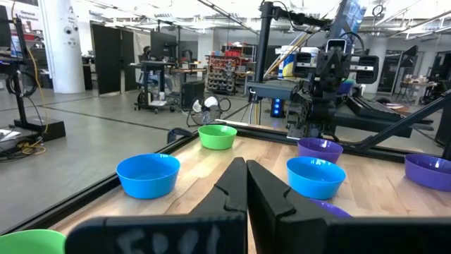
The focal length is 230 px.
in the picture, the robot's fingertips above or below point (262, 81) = below
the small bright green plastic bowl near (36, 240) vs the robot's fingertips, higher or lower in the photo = lower
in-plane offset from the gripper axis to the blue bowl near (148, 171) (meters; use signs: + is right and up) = [-0.153, -0.156]
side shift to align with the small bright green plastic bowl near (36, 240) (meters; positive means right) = -0.229
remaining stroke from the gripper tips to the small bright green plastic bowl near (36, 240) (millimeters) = 103
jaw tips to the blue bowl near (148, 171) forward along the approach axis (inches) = 10.3
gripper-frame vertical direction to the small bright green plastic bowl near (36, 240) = down
